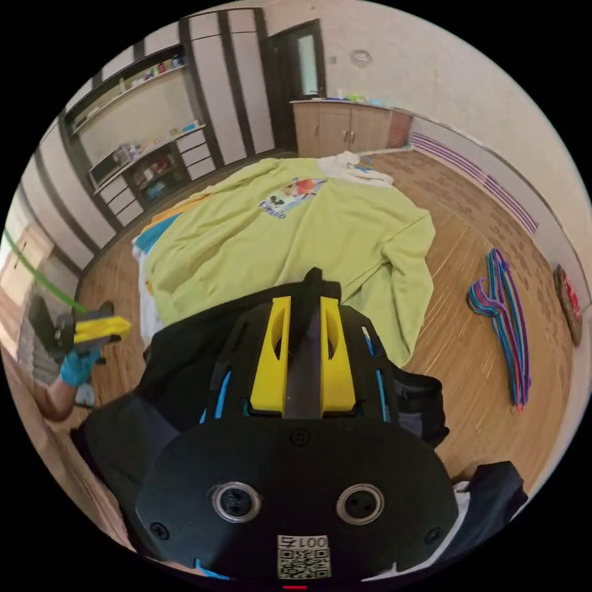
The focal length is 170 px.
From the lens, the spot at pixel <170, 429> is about 8.2 inches away.
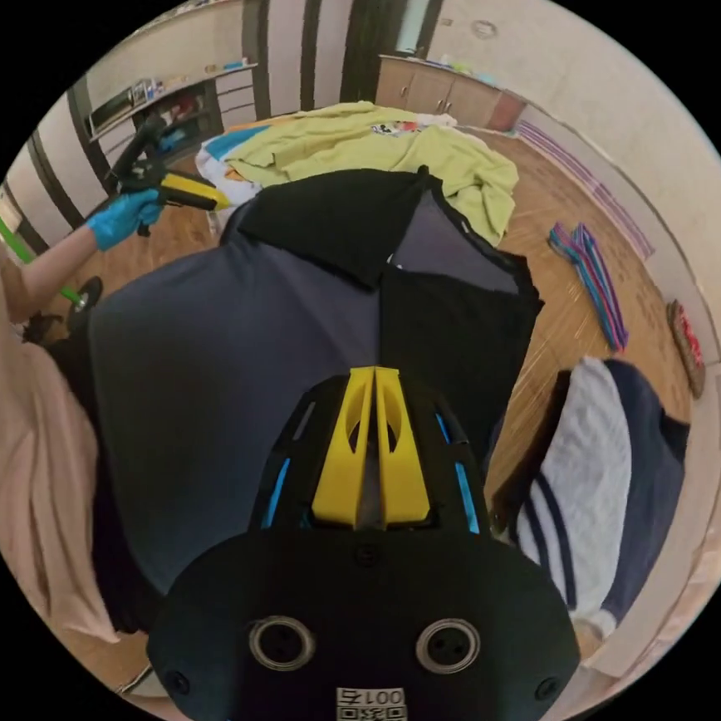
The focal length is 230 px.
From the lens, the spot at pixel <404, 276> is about 13.2 inches away.
